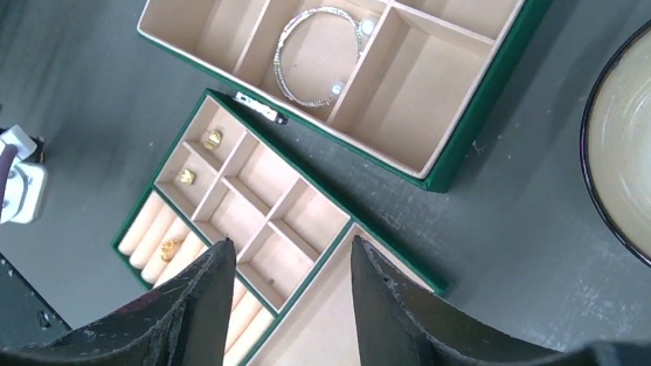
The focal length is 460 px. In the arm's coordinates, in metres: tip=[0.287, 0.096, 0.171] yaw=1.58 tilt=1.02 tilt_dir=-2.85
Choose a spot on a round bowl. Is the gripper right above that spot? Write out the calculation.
Round bowl: at (629, 125)
Spot straight below the gripper: (399, 239)
Gap right in the picture ≈ 0.119 m
Gap up in the picture ≈ 0.055 m
Picture right, in the arm's axes = (cos(yaw), sin(yaw)) = (cos(1.58), sin(1.58)) = (-0.009, 1.000)
Picture up, in the arm's axes = (-sin(yaw), cos(yaw)) = (-1.000, -0.009)
Move = gap right × picture right + gap up × picture up = 0.119 × (-0.009, 1.000) + 0.055 × (-1.000, -0.009) = (-0.056, 0.119) m
Goal = tip + move = (0.287, 0.096) + (-0.056, 0.119) = (0.231, 0.215) m
Distance to move = √((-0.056)² + 0.119²) = 0.132 m
Lined up (within 0.02 m)? 0.132 ≥ 0.02, so no
